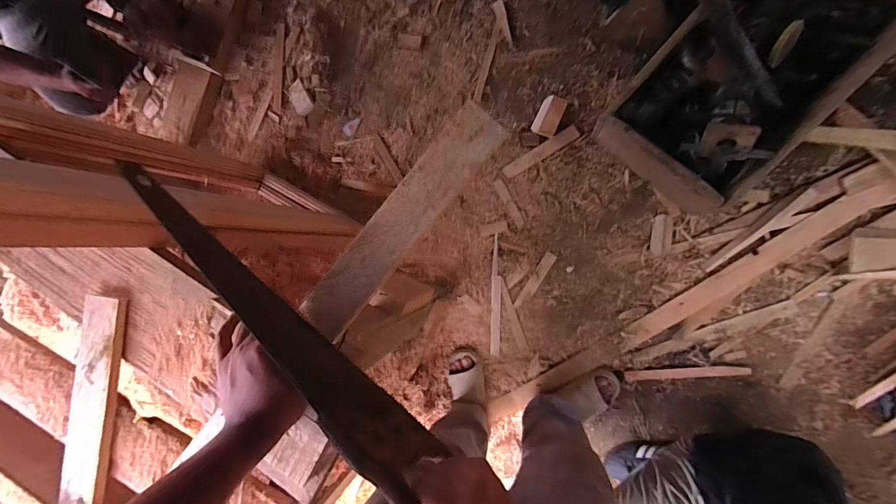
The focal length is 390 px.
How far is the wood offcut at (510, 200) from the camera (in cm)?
113.2
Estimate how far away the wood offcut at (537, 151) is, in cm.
111.0
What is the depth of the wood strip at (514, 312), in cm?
117.1
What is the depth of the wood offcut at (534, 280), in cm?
113.8
